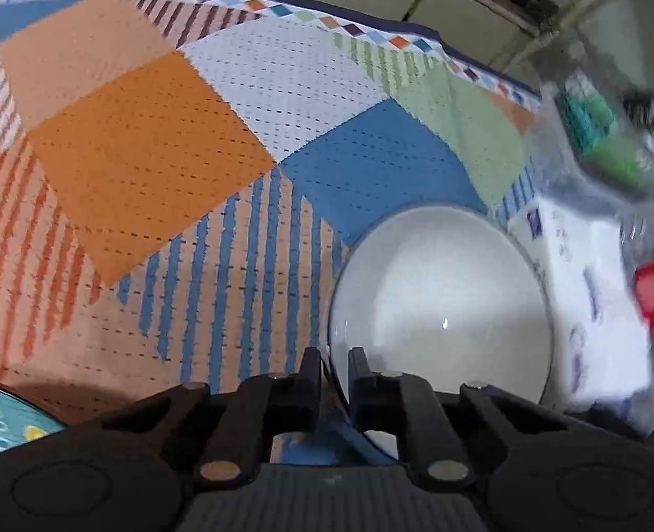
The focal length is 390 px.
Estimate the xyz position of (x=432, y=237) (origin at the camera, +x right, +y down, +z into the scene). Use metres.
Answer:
(0.050, -0.014, 0.182)

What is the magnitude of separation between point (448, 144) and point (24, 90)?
32.1 cm

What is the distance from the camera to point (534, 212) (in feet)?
0.775

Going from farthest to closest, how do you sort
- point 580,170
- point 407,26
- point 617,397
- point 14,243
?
point 407,26
point 580,170
point 617,397
point 14,243

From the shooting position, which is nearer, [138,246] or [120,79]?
[138,246]

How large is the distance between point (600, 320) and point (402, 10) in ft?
3.470

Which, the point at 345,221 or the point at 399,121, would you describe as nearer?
the point at 345,221

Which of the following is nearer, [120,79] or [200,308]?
[200,308]

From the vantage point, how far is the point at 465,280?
0.612ft

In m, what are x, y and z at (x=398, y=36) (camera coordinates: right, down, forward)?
(0.068, -0.218, 0.321)

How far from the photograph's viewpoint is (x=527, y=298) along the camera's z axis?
17.3 centimetres

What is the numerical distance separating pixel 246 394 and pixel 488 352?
130mm

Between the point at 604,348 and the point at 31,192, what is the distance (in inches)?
14.21

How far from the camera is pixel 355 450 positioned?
18.5 cm

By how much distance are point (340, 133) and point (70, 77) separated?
0.198 m

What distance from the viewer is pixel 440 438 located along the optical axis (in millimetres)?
67

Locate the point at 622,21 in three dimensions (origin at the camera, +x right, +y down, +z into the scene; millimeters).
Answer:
(643, -536, 530)

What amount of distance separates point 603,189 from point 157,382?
347 millimetres

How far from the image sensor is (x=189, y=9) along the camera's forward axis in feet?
0.837

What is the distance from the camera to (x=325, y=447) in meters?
0.182

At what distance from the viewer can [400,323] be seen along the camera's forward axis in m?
0.183

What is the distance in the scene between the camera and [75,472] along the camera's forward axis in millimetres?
50

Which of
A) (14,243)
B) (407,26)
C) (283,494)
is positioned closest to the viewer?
(283,494)
